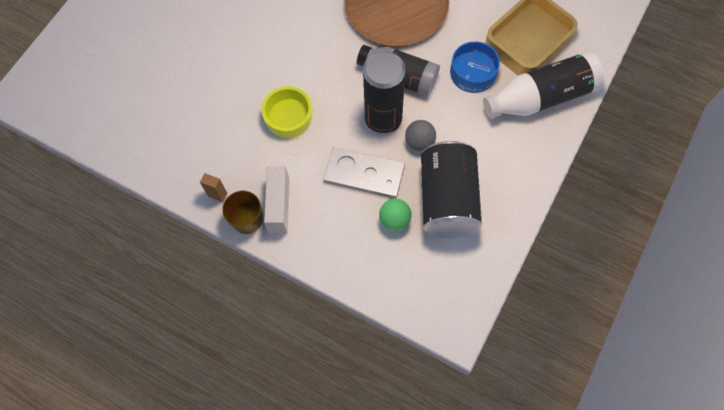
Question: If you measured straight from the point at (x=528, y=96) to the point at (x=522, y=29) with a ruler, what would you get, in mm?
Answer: 147 mm

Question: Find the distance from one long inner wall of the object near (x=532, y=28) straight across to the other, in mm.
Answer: 79 mm

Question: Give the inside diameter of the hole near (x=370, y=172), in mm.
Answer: 16 mm

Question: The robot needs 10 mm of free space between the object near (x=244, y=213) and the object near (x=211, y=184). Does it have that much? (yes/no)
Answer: yes

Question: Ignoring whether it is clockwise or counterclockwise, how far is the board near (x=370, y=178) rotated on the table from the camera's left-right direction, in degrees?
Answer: 14°

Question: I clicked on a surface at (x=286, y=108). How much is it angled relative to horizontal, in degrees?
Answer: 0°

